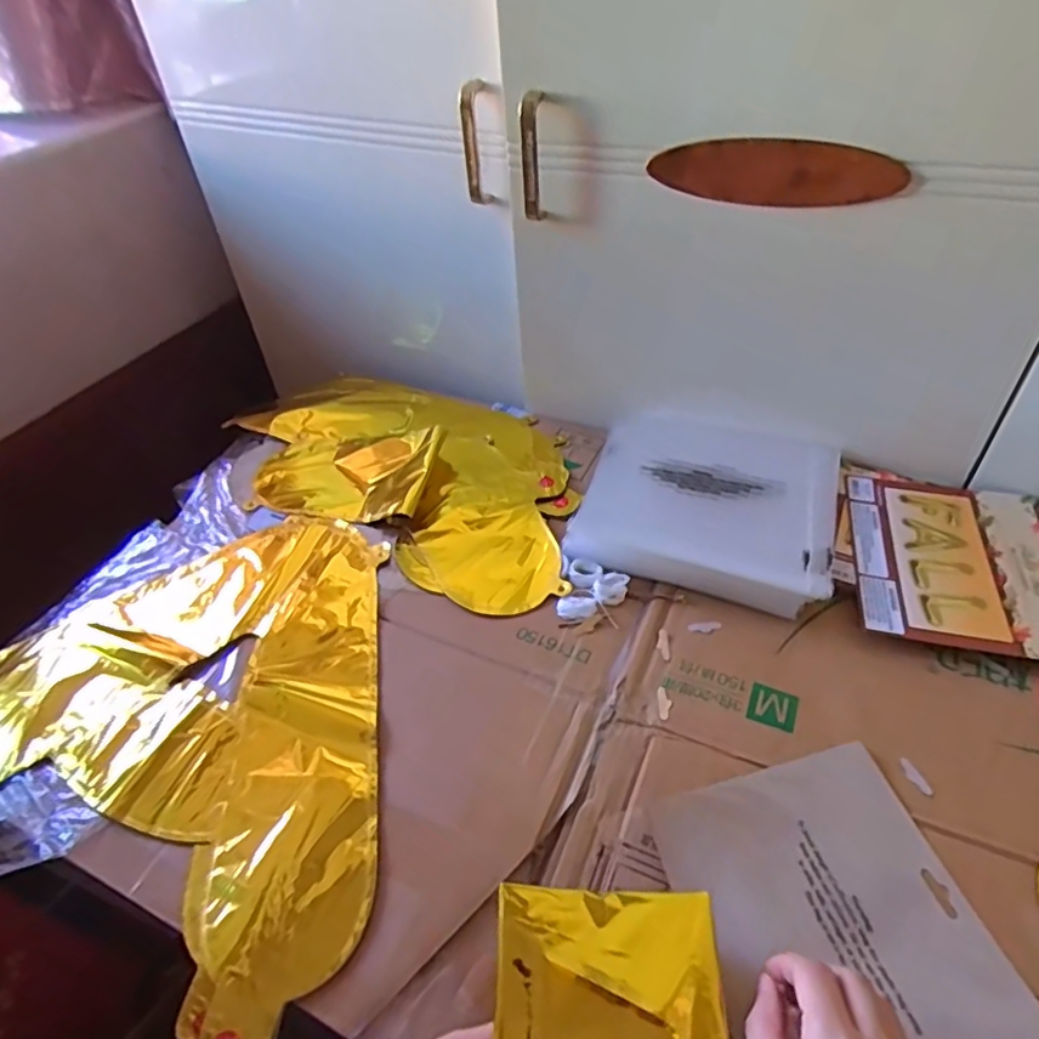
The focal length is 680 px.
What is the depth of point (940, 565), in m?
0.574
